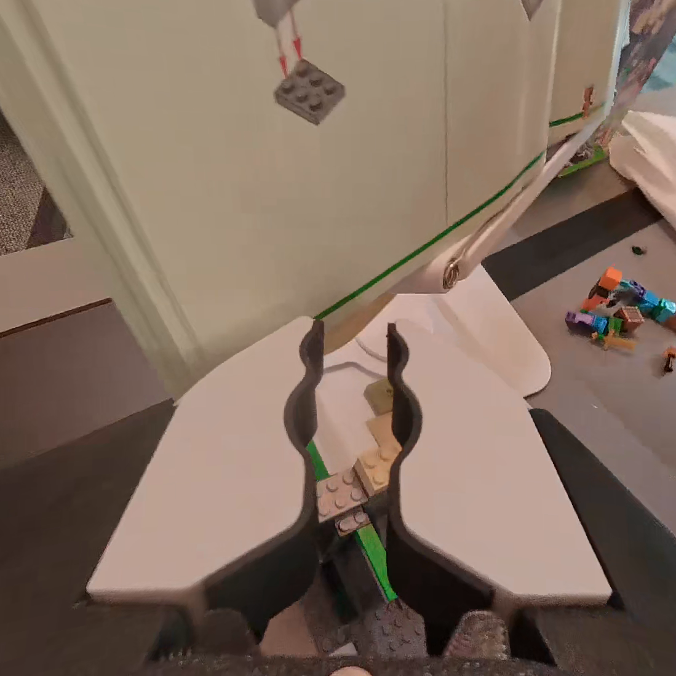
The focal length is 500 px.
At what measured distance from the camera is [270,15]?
10.6cm

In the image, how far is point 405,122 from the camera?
0.468ft

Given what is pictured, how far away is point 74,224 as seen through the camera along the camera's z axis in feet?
0.330

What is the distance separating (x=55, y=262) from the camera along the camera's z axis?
35.8 cm

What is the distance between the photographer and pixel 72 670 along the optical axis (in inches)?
2.13

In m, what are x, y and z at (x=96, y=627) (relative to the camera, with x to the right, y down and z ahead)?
(-0.028, 0.034, 0.058)

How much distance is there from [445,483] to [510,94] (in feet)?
0.494

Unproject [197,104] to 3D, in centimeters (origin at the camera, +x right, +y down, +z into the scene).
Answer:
(-2.7, -4.6, 10.2)

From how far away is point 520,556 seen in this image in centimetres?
6.5

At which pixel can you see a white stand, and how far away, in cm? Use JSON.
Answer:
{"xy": [504, 344], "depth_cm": 38.4}

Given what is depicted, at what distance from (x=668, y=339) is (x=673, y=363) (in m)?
0.025

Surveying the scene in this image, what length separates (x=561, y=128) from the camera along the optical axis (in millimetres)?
228

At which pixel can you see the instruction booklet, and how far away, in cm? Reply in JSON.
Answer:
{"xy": [216, 24], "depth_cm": 9.9}

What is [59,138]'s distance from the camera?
89 mm

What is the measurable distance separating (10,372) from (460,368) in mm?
301
